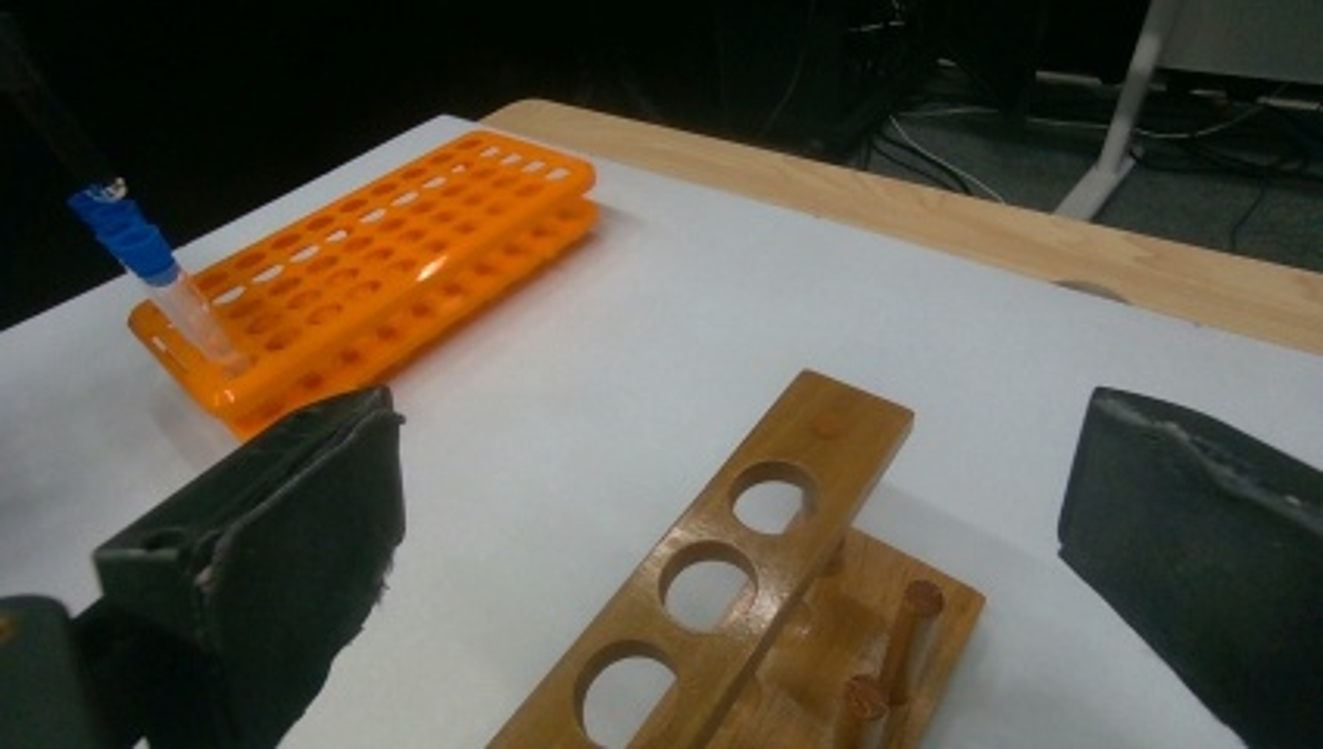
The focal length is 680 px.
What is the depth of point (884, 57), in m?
1.733
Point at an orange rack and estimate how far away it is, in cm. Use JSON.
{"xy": [391, 235], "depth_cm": 38.0}
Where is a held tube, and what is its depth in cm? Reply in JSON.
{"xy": [148, 273], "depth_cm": 25.9}
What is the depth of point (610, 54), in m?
1.593
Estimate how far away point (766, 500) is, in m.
0.275
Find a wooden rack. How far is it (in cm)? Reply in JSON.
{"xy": [781, 469], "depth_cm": 18.2}
